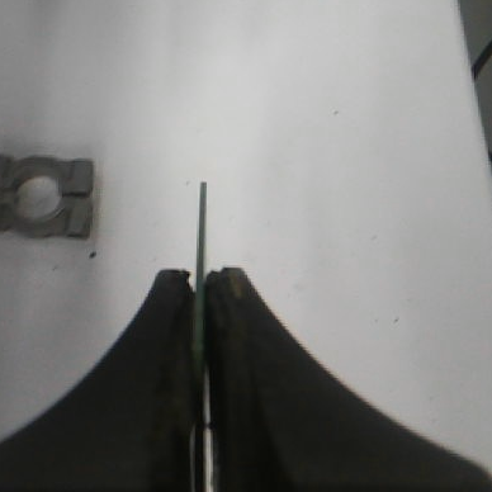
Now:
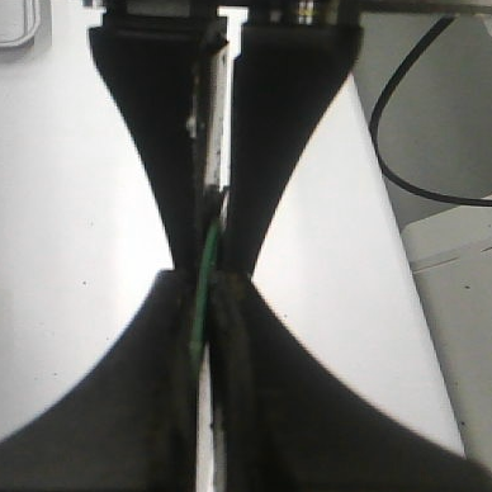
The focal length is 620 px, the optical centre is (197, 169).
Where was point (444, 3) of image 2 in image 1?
moved
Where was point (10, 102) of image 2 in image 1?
[135, 12]
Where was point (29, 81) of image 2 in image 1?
out of view
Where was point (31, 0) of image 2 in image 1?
out of view
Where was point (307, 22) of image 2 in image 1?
moved
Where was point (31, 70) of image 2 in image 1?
out of view
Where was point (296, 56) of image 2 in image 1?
moved
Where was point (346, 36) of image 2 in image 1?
moved
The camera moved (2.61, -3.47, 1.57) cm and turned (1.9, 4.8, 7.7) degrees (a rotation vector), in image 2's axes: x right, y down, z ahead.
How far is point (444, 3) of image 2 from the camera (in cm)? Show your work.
Match in image 1: it moved, so can't triangulate
Estimated depth ≈ 11.3 cm
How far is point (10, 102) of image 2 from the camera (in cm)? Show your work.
Match in image 1: (135, 12)
Lens distortion: small
Corrected for the turn = (135, 12) rotated by (-1.9, -4.8, -7.7) degrees = (63, 45)
Parallax in y = 45 - 102 = -57 px
Pixels from centre = 45 - 169 = -124 px
Depth = (focal length · move down - pixels from centre · move ahead) / parallax = (620 · (-3.47) - (-124) · 1.57) / (-57) = (-2151.4 - (-194.68)) / (-57) = -1956.72 / (-57) = 34.3 cm
